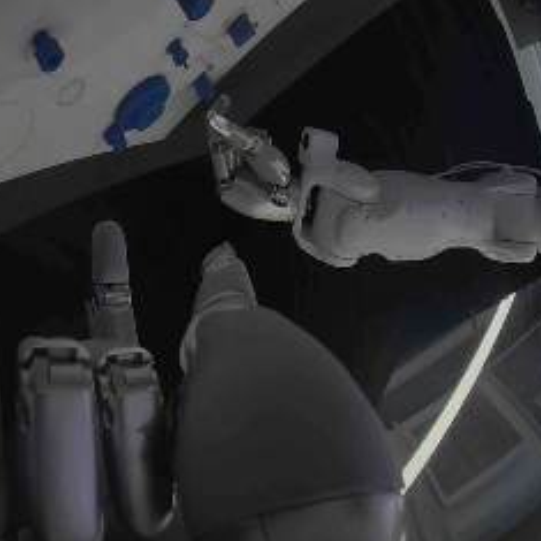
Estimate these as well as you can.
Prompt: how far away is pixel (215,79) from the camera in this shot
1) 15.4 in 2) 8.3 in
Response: 1) 15.4 in

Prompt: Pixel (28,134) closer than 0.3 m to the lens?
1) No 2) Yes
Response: 2) Yes

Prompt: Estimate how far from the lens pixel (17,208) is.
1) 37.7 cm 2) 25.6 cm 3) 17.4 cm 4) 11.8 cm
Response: 2) 25.6 cm

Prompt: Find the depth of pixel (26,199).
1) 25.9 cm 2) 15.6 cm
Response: 1) 25.9 cm

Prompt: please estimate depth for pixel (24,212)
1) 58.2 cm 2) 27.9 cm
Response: 2) 27.9 cm

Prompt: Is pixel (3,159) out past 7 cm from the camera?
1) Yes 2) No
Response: 1) Yes

